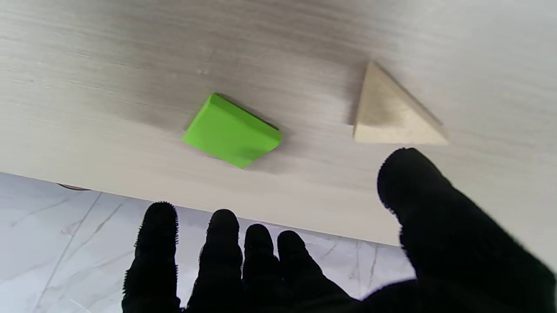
The spot at pixel [429, 42] and the green square block near [232, 130]: distance in inches? approximately 3.9 inches
Work out how far the green square block near [232, 130] is from the camera's viewpoint. In inches, please. approximately 5.5 inches
Judge whether the spot at pixel [429, 42] lies more than 8 inches away from the camera. no
Could you figure out which of the spot at pixel [512, 72] and the spot at pixel [123, 113] is farther away? the spot at pixel [123, 113]
How far back from the lens is the spot at pixel [347, 185] in inches? approximately 8.1 inches
Depth to the spot at pixel [462, 172], please. In inches, please. approximately 6.5 inches
If you measured from the camera, would the spot at pixel [470, 45] or the spot at pixel [180, 276] be closer? the spot at pixel [470, 45]
Next, the distance between the spot at pixel [512, 72] and the spot at pixel [347, 185]. In inches, please. approximately 5.1 inches
